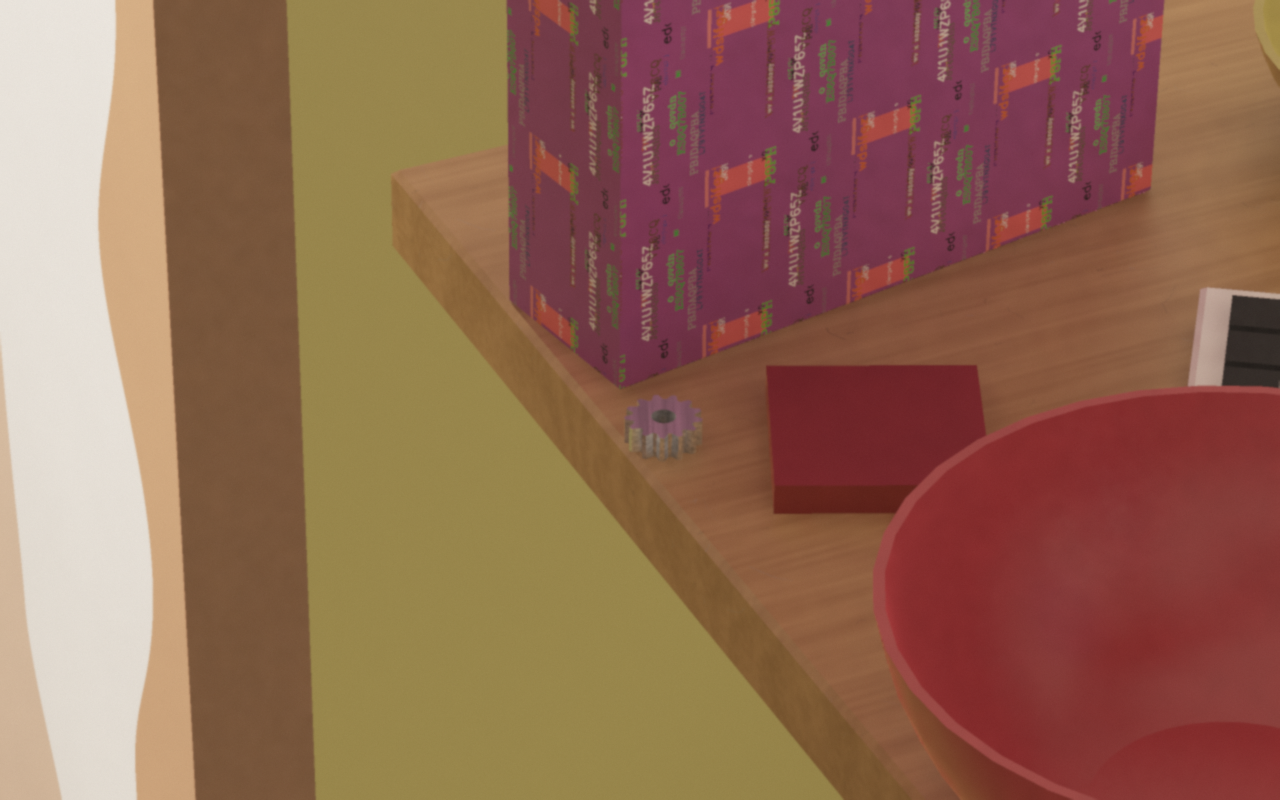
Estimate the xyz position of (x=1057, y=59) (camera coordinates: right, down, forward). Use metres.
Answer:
(0.123, -0.100, 1.493)

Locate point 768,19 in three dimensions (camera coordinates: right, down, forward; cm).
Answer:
(3.6, -10.6, 141.7)

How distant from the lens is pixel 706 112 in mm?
1420

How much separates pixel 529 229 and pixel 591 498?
1213 millimetres

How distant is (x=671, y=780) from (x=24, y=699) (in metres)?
1.61

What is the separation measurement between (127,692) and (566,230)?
0.65m

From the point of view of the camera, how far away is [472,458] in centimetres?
270.6

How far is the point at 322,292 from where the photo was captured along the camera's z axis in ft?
9.32

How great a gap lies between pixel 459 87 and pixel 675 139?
5.326 ft

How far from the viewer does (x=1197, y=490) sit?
1332 mm

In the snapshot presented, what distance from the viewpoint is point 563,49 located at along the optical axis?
141.6cm

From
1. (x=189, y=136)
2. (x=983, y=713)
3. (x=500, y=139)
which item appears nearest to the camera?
(x=189, y=136)

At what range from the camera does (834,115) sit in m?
1.45

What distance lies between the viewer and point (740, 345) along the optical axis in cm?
147.2

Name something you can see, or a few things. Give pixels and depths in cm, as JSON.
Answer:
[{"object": "gear", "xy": [663, 428], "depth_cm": 142.2}]

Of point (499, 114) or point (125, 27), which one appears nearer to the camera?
point (125, 27)

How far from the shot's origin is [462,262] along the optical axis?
1.51 metres

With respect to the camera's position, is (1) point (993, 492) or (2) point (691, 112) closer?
(1) point (993, 492)
